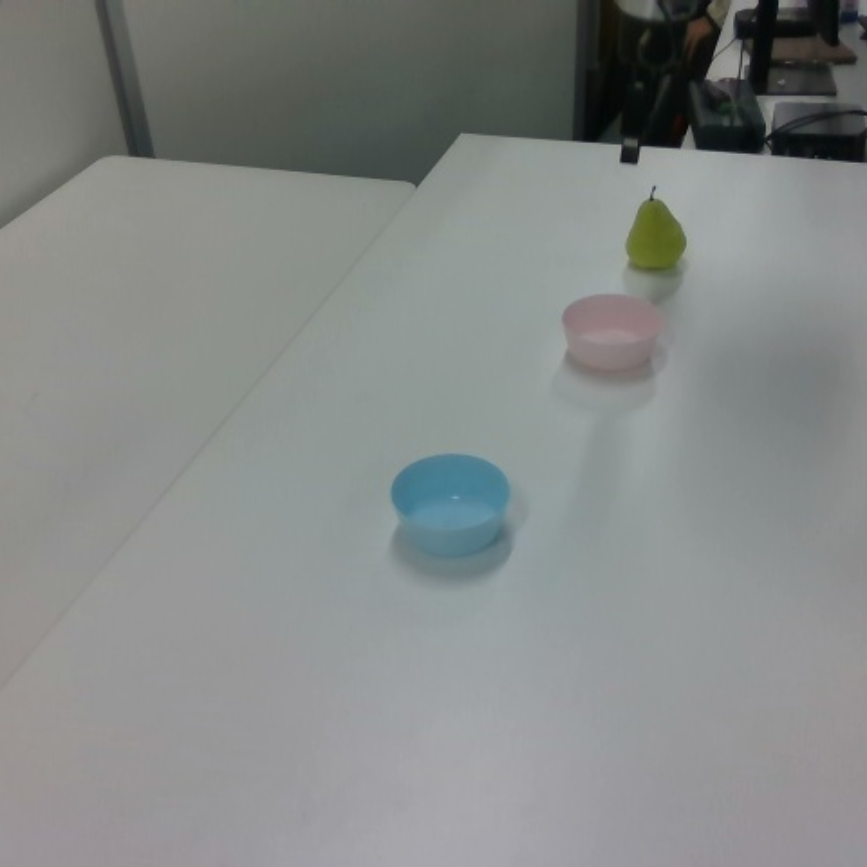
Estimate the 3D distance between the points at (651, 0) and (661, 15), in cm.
2.0
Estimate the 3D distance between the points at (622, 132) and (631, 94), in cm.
4.4
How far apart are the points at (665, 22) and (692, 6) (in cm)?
3.5
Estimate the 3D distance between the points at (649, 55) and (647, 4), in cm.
5.8
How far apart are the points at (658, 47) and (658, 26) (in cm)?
2.3
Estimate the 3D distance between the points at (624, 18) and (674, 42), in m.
0.062
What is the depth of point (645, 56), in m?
1.237
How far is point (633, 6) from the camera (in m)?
1.206
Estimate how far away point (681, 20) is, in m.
1.231
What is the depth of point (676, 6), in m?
1.195
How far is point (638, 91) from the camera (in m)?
1.233
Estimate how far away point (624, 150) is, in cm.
130.2
